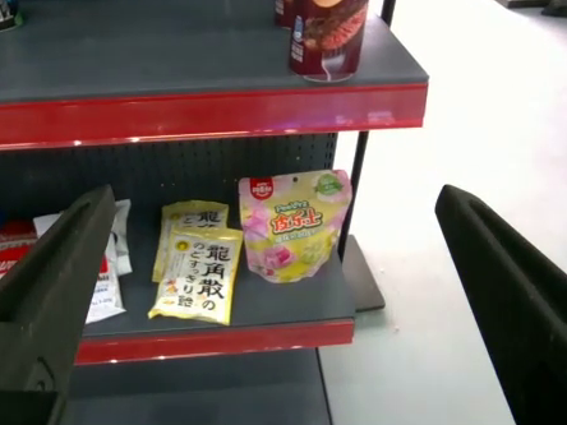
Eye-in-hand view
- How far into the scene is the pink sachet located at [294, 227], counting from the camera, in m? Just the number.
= 0.688
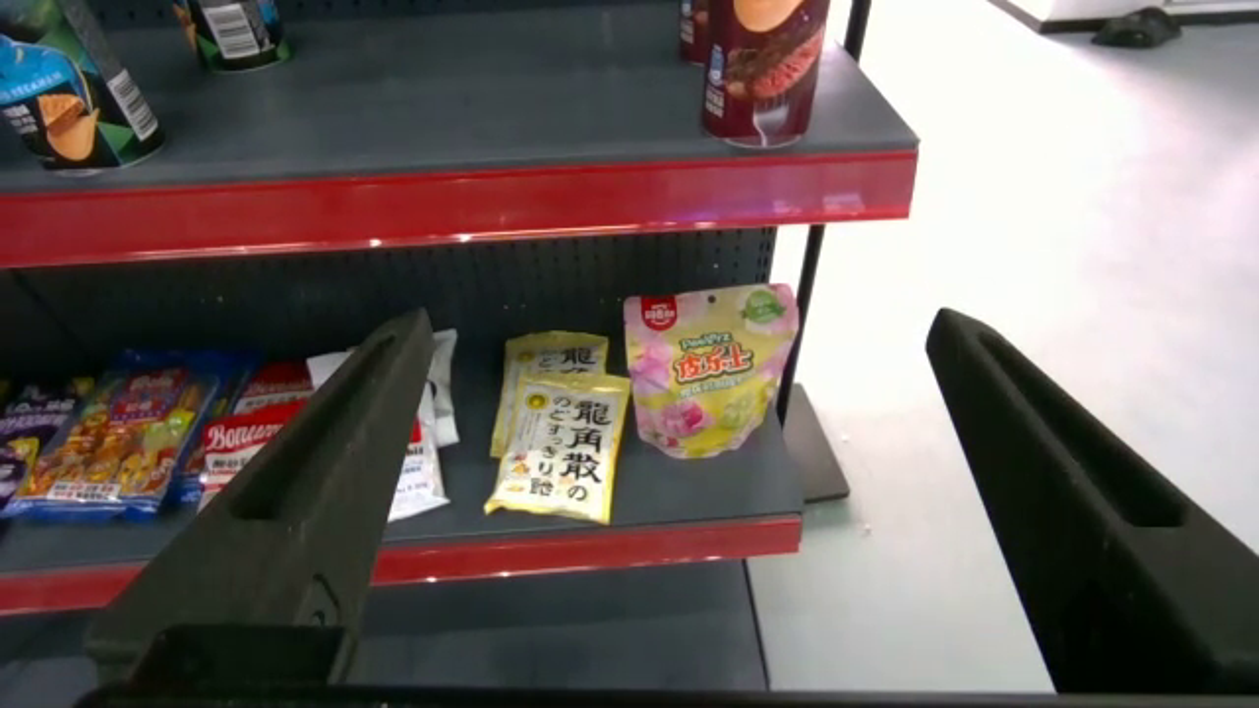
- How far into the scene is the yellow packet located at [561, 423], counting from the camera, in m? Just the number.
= 0.765
